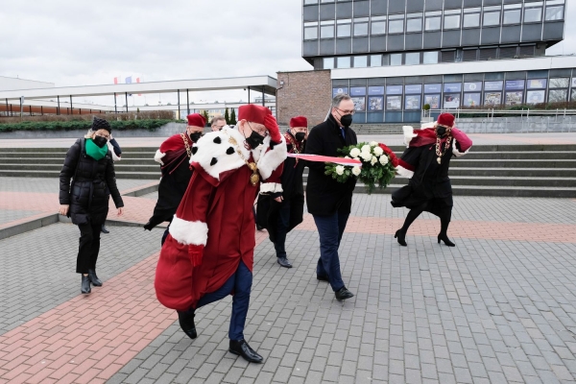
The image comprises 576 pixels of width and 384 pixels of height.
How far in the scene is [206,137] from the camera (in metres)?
3.05

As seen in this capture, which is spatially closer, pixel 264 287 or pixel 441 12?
pixel 264 287

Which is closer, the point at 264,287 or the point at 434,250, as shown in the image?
the point at 264,287

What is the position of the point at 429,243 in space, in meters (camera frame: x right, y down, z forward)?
(2.27, 0.82, 6.71)

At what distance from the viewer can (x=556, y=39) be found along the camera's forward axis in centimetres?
3159

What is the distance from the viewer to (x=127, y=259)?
6027 mm

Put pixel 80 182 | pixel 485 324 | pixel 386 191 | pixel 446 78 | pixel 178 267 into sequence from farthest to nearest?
pixel 446 78, pixel 386 191, pixel 80 182, pixel 485 324, pixel 178 267

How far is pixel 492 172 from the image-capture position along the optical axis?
38.4ft

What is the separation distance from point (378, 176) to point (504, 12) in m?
34.5

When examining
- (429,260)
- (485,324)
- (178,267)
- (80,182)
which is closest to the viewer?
(178,267)

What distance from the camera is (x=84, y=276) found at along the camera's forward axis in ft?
15.8

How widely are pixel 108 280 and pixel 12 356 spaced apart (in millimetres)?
1763

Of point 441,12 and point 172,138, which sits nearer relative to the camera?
point 172,138

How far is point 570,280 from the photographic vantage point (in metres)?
5.03

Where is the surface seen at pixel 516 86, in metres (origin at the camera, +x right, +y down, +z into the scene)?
(16.55, -7.60, 30.22)

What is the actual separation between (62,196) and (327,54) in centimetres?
3430

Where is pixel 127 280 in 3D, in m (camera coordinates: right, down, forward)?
(-2.00, 1.10, 5.19)

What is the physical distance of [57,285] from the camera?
16.5 ft

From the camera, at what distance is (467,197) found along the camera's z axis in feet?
35.5

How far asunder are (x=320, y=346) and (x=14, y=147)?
62.1 feet

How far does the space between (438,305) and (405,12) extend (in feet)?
112

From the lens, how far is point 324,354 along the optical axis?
3.46 metres

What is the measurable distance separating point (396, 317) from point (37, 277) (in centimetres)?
440
